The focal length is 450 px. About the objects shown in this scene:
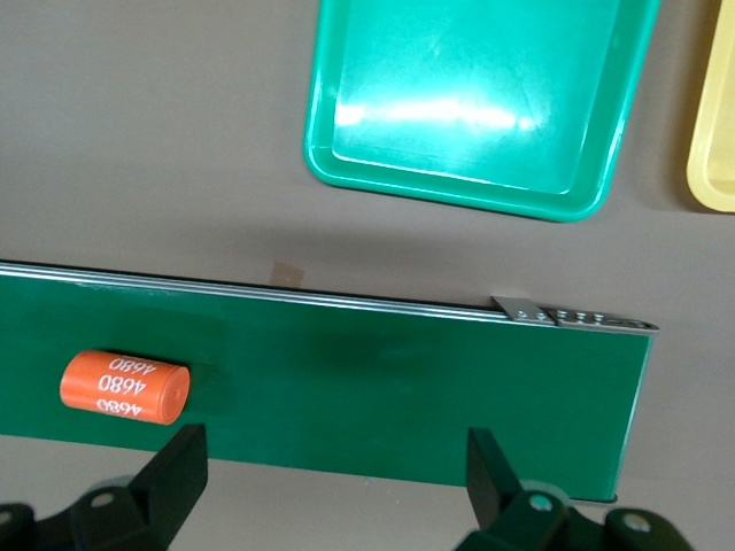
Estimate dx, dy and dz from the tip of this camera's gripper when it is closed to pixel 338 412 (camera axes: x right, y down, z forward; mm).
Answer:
(-16, 52, 201)

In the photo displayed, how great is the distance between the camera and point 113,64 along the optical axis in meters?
0.38

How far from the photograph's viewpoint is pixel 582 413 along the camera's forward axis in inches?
14.02

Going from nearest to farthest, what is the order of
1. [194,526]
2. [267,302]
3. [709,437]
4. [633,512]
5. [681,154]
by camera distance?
[633,512], [267,302], [681,154], [709,437], [194,526]

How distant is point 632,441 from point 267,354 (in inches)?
14.25

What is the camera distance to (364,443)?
14.55 inches

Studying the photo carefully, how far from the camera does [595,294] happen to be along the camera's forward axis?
0.40 meters

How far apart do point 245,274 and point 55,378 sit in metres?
0.18

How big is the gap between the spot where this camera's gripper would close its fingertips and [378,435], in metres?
0.22

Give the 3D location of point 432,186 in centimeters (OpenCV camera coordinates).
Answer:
(5.2, -7.6, 37.1)

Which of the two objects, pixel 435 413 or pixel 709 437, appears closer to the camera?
pixel 435 413

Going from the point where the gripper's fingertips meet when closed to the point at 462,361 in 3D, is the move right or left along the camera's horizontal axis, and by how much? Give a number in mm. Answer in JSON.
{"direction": "right", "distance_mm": 83}

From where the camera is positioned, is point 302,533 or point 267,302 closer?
point 267,302

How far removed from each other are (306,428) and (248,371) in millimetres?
68

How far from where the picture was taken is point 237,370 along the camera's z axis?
1.189ft

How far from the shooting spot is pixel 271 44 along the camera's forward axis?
37.1 cm

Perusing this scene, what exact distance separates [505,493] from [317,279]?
0.32 metres

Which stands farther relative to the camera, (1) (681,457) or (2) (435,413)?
(1) (681,457)

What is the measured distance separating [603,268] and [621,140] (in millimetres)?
111

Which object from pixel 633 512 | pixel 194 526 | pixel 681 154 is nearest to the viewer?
pixel 633 512

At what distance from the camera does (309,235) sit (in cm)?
40.5

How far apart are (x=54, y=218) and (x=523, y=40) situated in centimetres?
44.8

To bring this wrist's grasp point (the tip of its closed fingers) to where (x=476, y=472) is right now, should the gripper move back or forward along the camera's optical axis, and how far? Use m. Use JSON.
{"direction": "back", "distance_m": 0.029}

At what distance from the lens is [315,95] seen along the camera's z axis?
0.35 m

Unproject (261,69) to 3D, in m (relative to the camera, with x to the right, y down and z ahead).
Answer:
(-0.093, -0.177, 0.376)

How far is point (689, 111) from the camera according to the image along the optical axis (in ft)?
1.19

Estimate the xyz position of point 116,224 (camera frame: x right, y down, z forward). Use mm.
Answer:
(-238, -50, 414)
